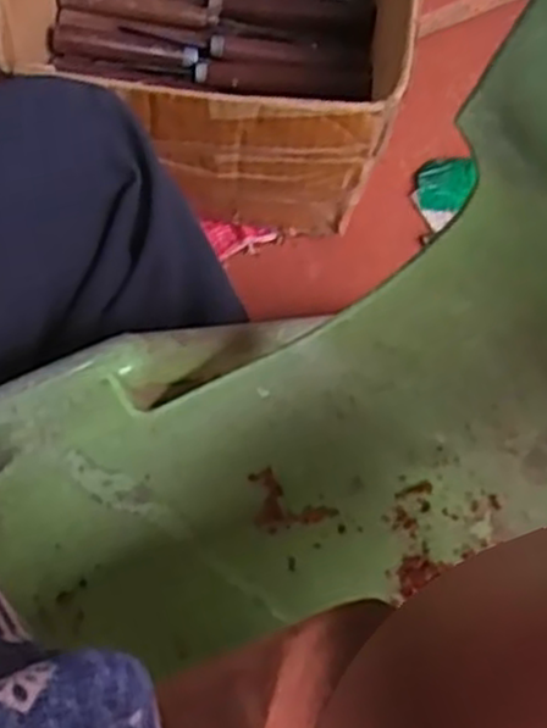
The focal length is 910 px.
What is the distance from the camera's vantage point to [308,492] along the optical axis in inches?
13.14

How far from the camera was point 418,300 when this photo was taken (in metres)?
0.331

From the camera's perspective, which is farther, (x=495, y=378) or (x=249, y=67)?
(x=249, y=67)

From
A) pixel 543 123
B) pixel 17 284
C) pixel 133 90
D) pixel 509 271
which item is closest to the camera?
pixel 543 123

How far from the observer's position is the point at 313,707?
0.668 ft

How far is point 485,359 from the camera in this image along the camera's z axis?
1.106ft

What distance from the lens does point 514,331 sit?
12.90 inches

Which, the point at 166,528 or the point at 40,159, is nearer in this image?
the point at 166,528

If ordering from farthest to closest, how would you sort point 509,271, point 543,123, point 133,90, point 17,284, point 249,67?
1. point 249,67
2. point 133,90
3. point 17,284
4. point 509,271
5. point 543,123

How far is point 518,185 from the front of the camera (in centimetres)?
27.9

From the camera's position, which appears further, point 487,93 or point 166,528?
point 166,528

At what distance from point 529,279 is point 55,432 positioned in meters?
0.167

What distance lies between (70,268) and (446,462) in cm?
17.1

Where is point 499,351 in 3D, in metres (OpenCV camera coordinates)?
(0.079, -0.006, 0.334)

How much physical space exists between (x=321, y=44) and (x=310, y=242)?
13.6 cm

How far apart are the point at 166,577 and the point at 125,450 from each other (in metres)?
0.043

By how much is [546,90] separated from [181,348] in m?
0.168

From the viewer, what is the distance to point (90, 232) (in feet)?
1.277

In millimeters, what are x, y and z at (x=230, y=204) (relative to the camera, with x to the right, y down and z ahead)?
(-28, -106, 595)

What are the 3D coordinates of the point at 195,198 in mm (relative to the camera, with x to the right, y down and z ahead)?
(-50, -108, 586)

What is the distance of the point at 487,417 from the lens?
344mm

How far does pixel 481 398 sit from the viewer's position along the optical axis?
342mm

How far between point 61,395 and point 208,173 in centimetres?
27.2
